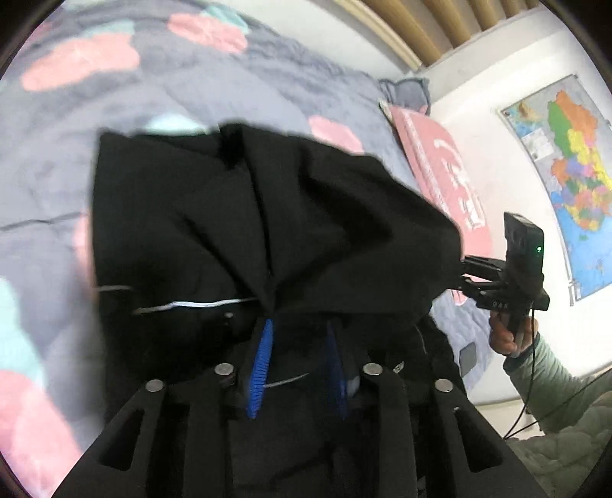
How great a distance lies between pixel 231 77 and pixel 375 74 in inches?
29.27

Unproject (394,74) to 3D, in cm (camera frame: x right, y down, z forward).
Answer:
(40.2, -81.7, 73.2)

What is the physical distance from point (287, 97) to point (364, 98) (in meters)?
0.418

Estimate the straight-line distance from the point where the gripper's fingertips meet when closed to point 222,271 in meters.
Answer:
0.057

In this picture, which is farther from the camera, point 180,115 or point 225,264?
point 180,115

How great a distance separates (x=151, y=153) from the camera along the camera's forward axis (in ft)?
0.494

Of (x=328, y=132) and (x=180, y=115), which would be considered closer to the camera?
(x=180, y=115)

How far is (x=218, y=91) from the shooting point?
302mm

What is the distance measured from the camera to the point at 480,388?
677mm

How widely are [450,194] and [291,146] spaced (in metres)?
0.665

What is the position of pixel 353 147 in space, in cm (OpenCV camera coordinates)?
(11.9, -26.4, 49.4)

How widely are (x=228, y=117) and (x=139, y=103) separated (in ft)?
0.462

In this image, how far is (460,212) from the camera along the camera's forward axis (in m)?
0.620

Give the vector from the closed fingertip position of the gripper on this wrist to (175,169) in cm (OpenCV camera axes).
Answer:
(-9.8, -10.7, 2.7)

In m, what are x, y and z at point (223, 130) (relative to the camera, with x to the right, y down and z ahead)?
(-0.075, -0.128, 0.196)

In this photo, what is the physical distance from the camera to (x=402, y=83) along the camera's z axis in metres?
0.728

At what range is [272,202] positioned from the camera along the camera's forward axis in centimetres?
15.9

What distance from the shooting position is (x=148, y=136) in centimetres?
16.4

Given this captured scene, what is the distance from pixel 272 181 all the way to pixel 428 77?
1.078m

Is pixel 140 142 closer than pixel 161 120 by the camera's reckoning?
Yes

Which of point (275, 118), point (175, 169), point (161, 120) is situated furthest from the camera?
point (275, 118)

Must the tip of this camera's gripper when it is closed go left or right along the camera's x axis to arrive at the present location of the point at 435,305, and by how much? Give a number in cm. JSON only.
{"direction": "right", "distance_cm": 31.0}

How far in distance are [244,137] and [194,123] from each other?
0.484 ft

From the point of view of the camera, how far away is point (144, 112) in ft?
0.691

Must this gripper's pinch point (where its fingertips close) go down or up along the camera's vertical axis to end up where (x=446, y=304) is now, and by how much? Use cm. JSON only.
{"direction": "down", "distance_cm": 7.5}

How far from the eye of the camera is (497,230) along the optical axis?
0.765 metres

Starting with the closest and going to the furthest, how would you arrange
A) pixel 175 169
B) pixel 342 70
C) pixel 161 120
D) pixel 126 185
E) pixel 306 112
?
pixel 126 185, pixel 175 169, pixel 161 120, pixel 306 112, pixel 342 70
